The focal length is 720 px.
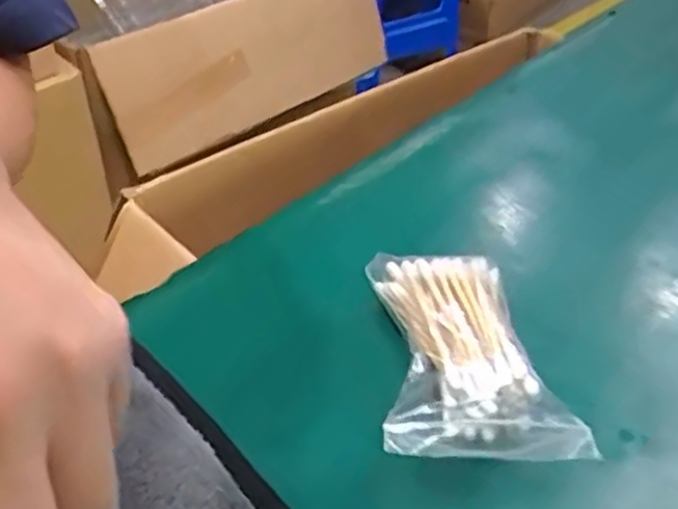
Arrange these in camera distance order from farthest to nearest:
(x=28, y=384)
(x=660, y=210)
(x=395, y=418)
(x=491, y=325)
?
(x=660, y=210)
(x=491, y=325)
(x=395, y=418)
(x=28, y=384)

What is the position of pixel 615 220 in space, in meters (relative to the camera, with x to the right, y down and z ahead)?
(0.223, -0.027, 0.590)

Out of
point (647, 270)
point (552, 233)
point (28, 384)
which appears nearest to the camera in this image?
point (28, 384)

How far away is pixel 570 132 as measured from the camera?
63.8 cm

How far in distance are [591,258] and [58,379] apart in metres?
0.57

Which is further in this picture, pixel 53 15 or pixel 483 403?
pixel 53 15

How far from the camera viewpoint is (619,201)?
0.57 meters

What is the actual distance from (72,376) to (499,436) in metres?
0.14

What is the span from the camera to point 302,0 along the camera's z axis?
1.11 meters

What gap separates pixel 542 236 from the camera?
2.349 feet

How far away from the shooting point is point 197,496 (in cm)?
21.3

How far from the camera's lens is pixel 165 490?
0.694 ft

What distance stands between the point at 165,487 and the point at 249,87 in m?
0.93

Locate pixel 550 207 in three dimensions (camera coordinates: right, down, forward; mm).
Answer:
(202, -45, 693)

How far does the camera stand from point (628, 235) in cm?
58.0

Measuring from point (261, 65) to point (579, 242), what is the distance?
614 mm

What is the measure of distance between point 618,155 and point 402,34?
136.4 cm

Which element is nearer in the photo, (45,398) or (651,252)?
(45,398)

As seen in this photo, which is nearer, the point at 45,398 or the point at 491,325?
the point at 45,398

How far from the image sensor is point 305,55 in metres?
1.10

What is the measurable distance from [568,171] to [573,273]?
9.6 centimetres

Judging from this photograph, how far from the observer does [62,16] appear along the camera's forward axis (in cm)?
33.0

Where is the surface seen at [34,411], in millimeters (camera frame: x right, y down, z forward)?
(-61, 32, 142)
